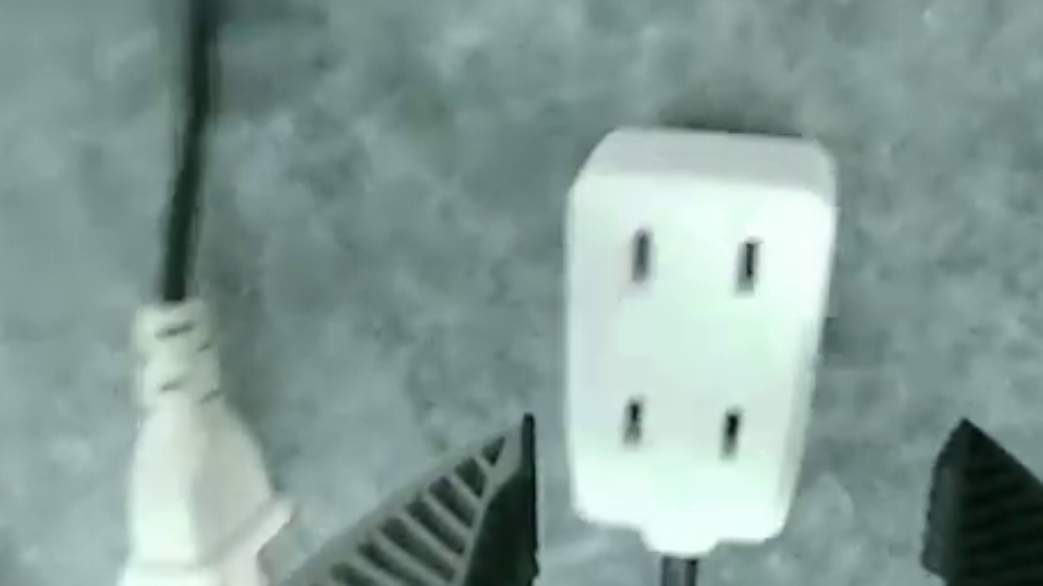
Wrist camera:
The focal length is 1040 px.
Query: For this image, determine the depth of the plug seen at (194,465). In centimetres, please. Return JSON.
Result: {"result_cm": 15.0}
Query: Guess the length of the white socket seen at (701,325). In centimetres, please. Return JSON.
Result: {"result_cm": 5.5}
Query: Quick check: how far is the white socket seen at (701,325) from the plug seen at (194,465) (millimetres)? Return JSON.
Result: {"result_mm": 79}
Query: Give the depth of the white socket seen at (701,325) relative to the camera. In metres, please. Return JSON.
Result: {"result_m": 0.124}
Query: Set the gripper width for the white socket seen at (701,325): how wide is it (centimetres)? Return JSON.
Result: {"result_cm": 3.0}
